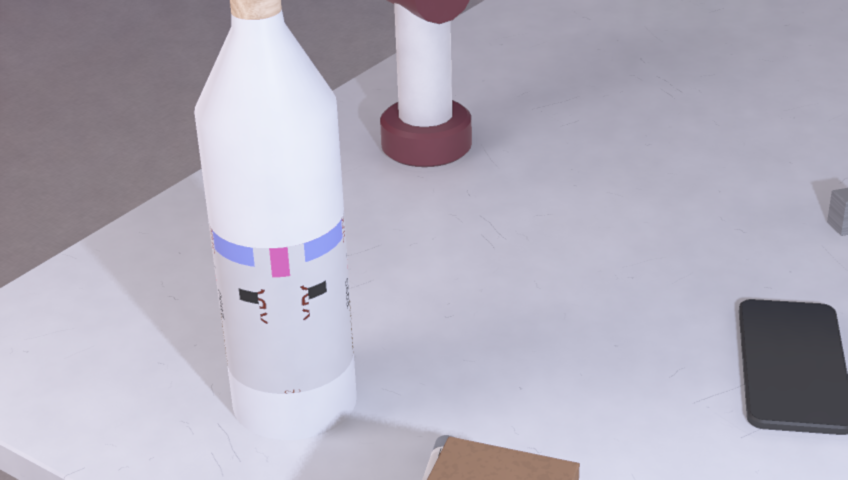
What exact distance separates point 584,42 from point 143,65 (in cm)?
187.6

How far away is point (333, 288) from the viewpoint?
884 mm

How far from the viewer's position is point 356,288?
3.554 ft

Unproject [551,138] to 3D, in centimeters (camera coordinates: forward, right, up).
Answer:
(129.3, 12.2, 9.7)

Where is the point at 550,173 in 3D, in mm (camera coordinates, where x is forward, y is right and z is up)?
(1235, 115, 61)

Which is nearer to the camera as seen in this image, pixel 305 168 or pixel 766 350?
pixel 305 168

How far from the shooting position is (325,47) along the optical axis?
10.542ft

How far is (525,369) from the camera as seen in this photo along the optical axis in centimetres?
98.7

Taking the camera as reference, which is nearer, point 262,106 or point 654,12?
point 262,106

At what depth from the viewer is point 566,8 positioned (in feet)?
5.137

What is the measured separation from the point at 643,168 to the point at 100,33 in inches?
92.60

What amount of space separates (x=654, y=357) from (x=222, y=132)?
37.5 centimetres

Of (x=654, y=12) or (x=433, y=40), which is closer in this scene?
(x=433, y=40)

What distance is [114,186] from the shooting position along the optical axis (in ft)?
8.748

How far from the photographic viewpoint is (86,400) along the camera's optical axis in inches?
38.20

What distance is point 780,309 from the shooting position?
1.028 m

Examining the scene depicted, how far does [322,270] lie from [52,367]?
0.262m
